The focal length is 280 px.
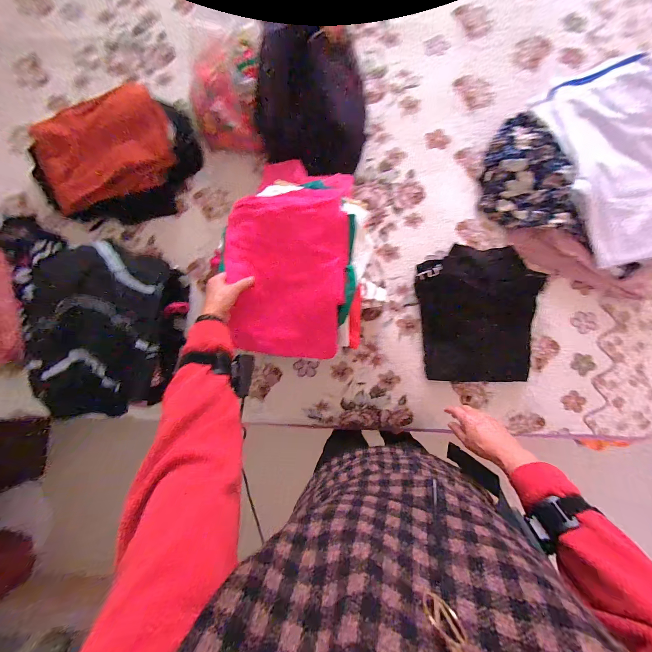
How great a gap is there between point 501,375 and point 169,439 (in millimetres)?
676

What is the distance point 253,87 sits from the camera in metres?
0.614

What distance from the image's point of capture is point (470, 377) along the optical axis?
2.145ft

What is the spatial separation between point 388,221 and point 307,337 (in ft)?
1.251

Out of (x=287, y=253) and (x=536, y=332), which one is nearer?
(x=287, y=253)

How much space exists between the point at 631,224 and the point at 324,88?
0.733 metres

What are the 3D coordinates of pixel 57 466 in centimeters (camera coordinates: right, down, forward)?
(-47.9, 25.0, 49.3)

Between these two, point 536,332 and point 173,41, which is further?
point 173,41

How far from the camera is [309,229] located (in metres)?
0.524

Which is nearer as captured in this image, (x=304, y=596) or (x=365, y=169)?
(x=304, y=596)

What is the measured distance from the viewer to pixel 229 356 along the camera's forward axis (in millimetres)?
420

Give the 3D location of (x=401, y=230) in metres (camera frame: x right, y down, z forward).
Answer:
(0.189, -0.239, 0.690)

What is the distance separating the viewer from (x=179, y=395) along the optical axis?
0.342 m

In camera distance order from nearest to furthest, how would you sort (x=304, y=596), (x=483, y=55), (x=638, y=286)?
(x=304, y=596), (x=638, y=286), (x=483, y=55)

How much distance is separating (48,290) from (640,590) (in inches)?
42.40

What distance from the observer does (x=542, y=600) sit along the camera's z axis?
19.1cm

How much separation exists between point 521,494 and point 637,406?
0.550m

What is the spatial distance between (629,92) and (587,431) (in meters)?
0.778

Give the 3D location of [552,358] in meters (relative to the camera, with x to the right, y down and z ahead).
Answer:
(0.539, 0.077, 0.658)

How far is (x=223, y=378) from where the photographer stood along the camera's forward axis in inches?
15.51

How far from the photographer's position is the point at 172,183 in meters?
0.685

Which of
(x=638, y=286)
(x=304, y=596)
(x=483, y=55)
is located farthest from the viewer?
(x=483, y=55)

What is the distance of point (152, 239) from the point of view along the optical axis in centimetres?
69.4
